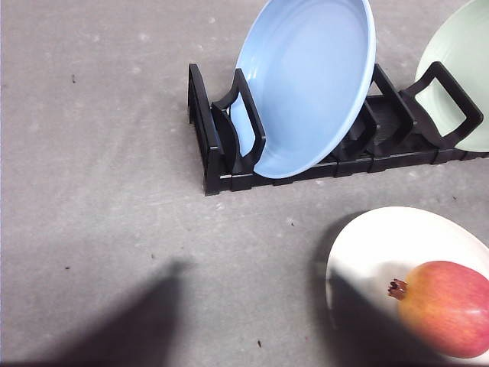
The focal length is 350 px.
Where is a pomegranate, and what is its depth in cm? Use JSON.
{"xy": [442, 296], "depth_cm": 27.3}
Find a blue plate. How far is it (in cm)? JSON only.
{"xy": [306, 60], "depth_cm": 35.5}
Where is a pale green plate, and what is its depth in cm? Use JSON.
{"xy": [459, 45], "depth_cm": 46.1}
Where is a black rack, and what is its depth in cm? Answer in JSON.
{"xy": [393, 134], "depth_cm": 41.8}
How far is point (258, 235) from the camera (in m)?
0.36
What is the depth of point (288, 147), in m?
0.36
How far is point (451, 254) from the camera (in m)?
0.38
